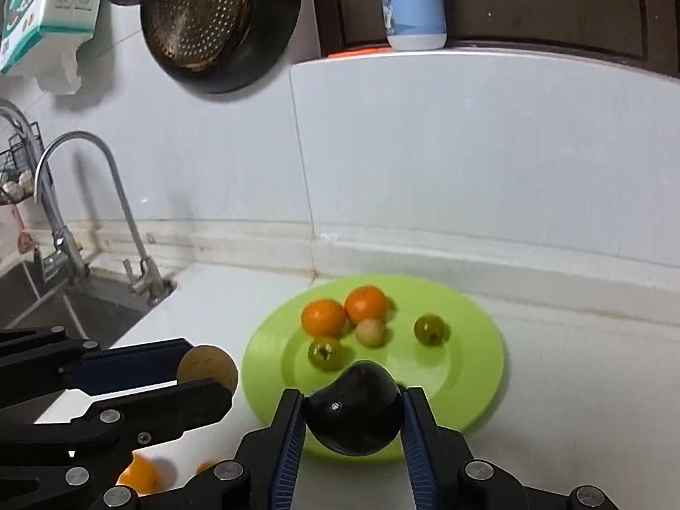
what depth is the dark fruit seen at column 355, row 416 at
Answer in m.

About 0.108 m from the camera.

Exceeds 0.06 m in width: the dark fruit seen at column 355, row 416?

nope

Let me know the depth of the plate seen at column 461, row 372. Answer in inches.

About 11.4 in from the camera.

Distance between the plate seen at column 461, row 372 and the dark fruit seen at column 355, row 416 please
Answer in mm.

Just about 202 mm.

